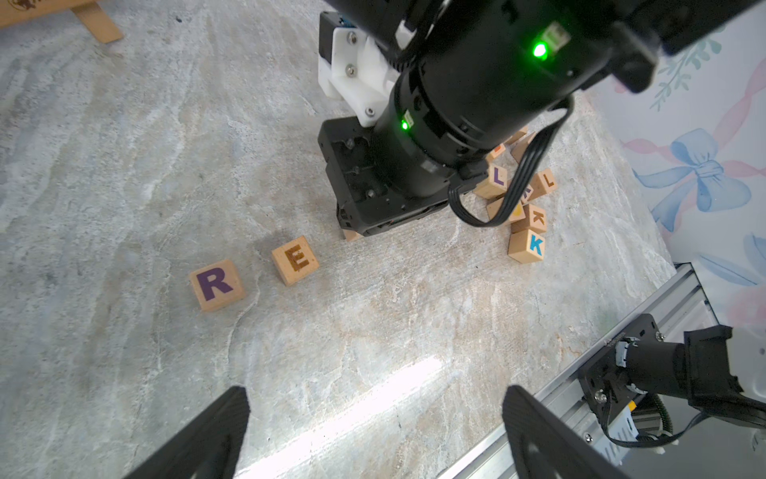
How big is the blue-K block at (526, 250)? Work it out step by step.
Actual size ≈ 4.3 cm
Edge pixels: (526, 228), (526, 263)
Apparent size = 263 - 228 = 35 px
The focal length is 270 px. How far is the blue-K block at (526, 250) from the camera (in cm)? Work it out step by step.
Distance = focal length · actual size / apparent size = 270 · 4.3 / 35 = 33.2 cm
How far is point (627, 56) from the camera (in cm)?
7.9
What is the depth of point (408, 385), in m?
0.271
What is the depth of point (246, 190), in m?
0.252
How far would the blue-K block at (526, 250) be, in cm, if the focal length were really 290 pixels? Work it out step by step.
Distance = focal length · actual size / apparent size = 290 · 4.3 / 35 = 35.6 cm
